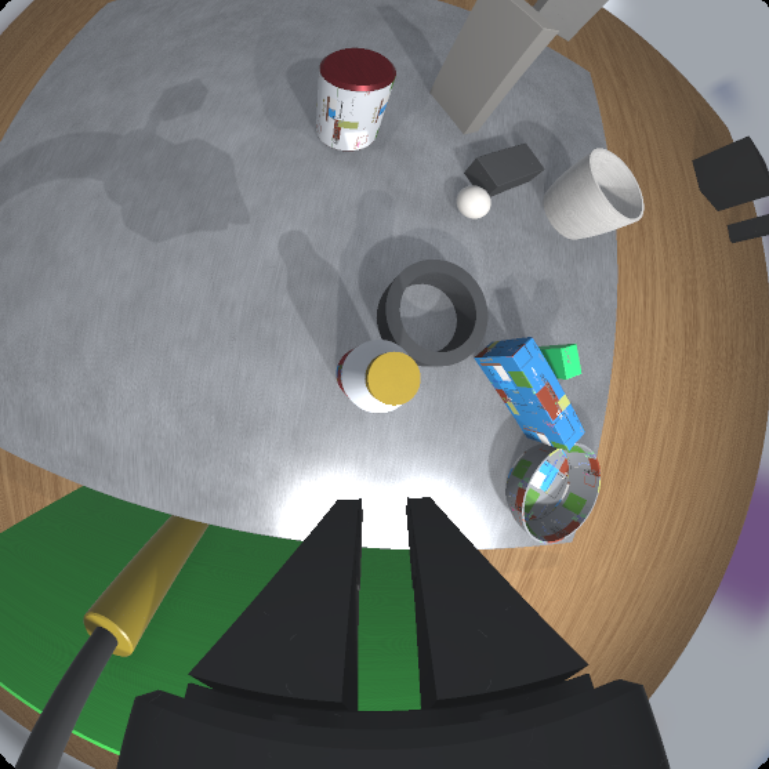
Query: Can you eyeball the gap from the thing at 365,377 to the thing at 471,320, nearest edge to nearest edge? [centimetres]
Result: About 1.2cm.
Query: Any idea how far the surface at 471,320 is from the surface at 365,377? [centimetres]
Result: About 16.9cm.
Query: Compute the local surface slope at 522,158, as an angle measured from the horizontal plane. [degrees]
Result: About 0 deg.
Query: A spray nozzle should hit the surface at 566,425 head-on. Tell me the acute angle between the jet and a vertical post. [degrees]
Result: About 0 deg.
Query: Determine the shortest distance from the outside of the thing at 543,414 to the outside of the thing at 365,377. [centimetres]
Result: About 10.1cm.
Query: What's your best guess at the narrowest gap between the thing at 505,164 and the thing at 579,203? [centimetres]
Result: About 2.2cm.
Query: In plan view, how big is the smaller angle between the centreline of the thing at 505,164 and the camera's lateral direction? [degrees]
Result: About 33 deg.
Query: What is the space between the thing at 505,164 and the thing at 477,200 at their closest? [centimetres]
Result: About 0.9cm.
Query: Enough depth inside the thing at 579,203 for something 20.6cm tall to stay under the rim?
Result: No.
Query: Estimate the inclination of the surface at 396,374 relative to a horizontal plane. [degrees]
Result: About 0 deg.
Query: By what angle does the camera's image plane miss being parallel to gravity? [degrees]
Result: About 79 deg.
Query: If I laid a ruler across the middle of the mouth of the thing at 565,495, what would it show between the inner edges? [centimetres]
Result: About 12.0cm.
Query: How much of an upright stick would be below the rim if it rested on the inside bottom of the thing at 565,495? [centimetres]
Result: About 5.1cm.
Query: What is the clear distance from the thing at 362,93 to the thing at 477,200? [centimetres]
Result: About 11.9cm.
